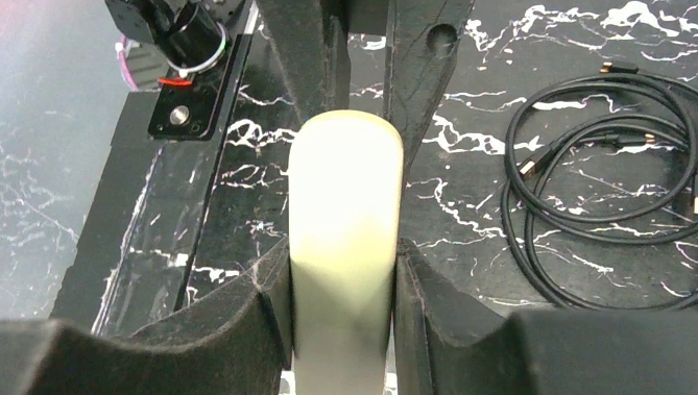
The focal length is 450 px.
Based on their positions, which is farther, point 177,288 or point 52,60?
point 52,60

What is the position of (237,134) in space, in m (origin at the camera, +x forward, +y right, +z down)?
(0.430, -0.104, -0.059)

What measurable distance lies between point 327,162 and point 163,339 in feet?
0.183

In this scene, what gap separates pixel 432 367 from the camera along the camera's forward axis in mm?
68

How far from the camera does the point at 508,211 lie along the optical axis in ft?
1.104

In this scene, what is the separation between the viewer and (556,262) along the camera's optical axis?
317mm

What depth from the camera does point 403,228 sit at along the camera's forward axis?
1.165 feet

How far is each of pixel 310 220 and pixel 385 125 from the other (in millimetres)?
30

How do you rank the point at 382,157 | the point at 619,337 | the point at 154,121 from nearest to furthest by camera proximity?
1. the point at 619,337
2. the point at 382,157
3. the point at 154,121

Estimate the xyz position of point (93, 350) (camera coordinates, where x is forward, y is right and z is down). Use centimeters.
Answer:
(4.3, -2.4, 1.4)

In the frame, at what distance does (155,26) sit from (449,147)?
26.6cm

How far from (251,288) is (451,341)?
5.4 cm

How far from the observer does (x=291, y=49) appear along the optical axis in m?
0.124

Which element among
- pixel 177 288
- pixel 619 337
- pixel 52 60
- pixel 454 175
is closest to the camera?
pixel 619 337

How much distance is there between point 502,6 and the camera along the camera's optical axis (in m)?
0.407

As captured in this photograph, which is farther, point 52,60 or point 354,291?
point 52,60

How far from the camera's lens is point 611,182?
32.7 centimetres

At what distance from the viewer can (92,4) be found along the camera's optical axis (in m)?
0.562

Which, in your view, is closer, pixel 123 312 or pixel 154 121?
pixel 123 312

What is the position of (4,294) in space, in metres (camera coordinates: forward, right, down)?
(0.430, -0.318, 0.090)

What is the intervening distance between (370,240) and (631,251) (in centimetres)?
27.3

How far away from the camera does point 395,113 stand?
0.133 metres
